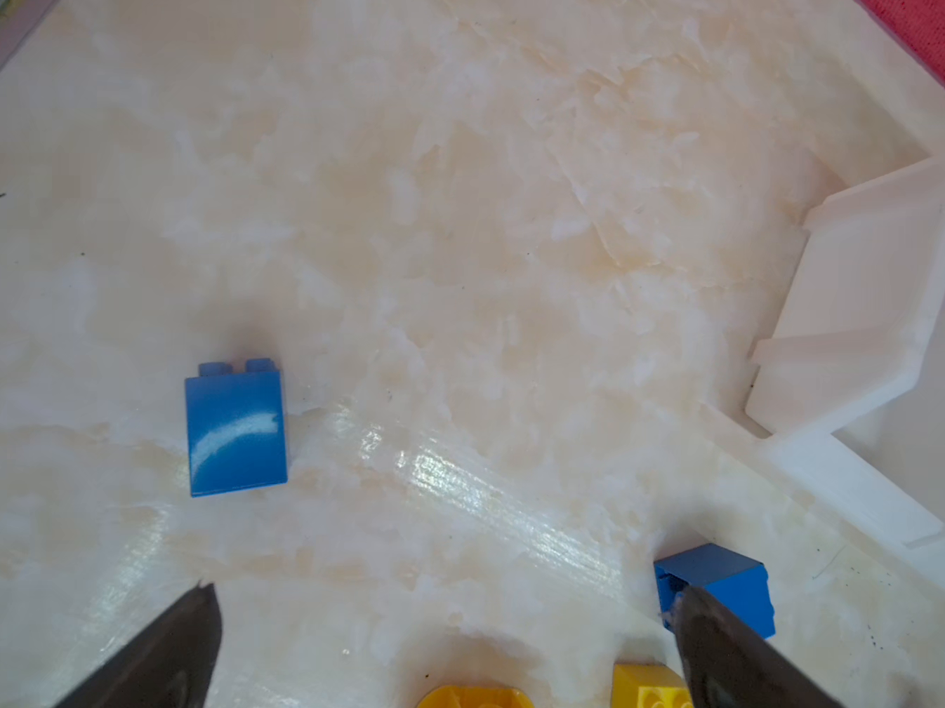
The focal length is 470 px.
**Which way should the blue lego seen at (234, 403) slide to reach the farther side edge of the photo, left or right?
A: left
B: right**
B

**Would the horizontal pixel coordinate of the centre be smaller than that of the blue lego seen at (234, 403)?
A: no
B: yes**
A

